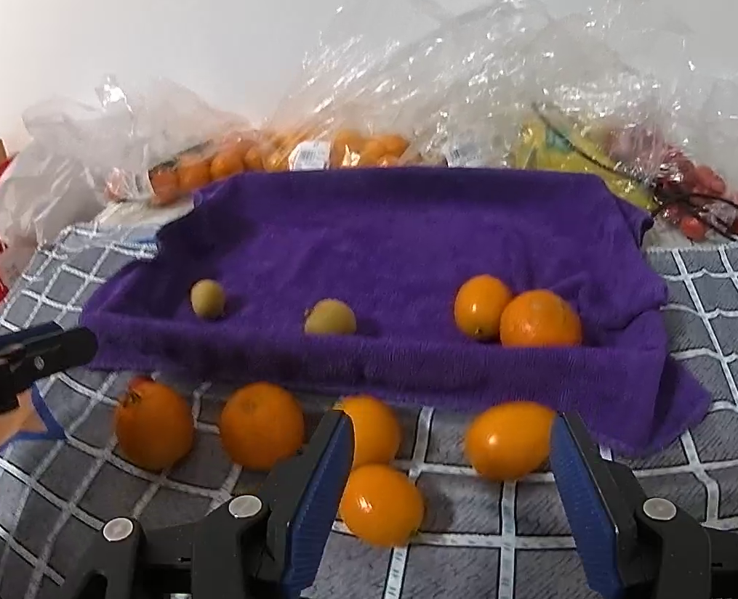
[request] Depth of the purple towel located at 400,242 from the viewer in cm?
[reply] Around 33.0 cm
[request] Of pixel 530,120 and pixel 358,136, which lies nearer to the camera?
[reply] Pixel 530,120
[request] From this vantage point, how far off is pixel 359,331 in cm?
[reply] Around 25.9 cm
